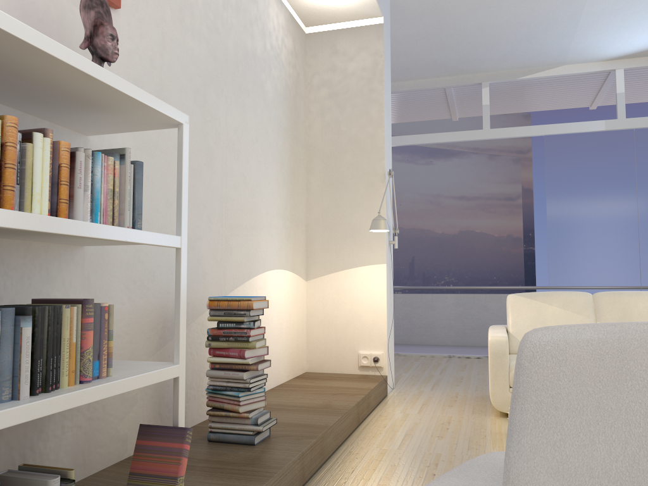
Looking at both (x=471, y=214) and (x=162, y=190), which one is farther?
(x=471, y=214)

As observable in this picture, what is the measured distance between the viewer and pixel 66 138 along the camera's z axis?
2144mm

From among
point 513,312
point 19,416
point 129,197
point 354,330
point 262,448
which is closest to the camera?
point 19,416

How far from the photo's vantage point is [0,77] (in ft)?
5.32

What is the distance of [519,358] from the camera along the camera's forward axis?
0.94 meters

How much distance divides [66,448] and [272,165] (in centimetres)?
256

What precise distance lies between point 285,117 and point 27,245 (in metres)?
2.83

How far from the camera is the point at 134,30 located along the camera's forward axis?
258 centimetres

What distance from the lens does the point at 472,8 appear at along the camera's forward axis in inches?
214

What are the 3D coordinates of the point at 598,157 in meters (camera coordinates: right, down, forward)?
(3.29, -1.02, 6.71)

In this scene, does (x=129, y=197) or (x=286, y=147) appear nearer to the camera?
(x=129, y=197)

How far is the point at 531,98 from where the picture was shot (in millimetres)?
7829

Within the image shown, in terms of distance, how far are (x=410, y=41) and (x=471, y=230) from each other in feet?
24.6

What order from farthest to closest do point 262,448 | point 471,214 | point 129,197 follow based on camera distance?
point 471,214, point 262,448, point 129,197

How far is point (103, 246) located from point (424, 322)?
6467 millimetres

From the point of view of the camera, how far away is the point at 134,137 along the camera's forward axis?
2.56 meters

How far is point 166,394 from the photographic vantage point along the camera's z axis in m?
2.76

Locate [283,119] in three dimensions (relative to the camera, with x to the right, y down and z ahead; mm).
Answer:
(-323, -981, 4448)

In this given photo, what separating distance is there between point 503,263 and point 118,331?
474 inches

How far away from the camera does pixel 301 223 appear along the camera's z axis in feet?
15.8

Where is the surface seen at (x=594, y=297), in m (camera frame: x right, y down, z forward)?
(2.11, 0.42, 4.38)

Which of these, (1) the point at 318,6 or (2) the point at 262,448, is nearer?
(2) the point at 262,448

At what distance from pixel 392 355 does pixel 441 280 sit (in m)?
7.94
